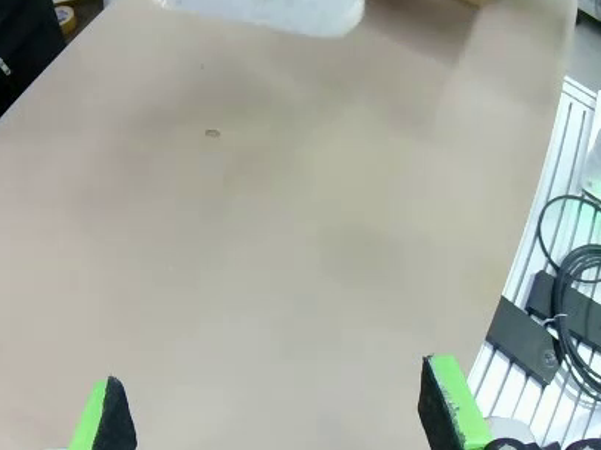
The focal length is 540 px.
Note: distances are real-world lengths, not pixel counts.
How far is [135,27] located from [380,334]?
0.482 m

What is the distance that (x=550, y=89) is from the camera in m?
0.661

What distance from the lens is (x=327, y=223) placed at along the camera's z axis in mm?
548

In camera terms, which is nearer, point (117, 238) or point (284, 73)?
point (117, 238)

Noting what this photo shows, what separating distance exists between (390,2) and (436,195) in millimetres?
304

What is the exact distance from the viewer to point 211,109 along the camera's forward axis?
59.3 centimetres

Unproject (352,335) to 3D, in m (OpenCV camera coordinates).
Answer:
(0.050, 0.105, 0.503)

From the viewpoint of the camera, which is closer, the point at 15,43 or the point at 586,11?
the point at 15,43

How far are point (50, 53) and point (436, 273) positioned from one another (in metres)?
0.649

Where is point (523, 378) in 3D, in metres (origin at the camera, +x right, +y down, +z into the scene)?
(0.298, 0.200, 0.647)

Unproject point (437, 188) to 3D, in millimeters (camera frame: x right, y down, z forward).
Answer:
(152, -41, 579)

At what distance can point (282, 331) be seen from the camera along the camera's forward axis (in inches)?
19.63

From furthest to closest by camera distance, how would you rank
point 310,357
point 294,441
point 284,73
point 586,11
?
point 586,11 → point 284,73 → point 310,357 → point 294,441

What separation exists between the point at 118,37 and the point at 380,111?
13.46 inches

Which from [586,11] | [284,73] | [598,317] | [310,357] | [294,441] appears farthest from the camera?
[586,11]

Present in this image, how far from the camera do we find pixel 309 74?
627 millimetres

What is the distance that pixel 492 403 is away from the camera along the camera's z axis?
63.3cm

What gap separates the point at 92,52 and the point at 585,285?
2.445ft

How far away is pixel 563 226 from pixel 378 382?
1.450ft

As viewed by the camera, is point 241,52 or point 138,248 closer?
point 138,248

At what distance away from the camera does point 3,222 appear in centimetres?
51.2

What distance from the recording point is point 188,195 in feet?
1.791

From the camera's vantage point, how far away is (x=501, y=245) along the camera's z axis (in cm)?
55.7
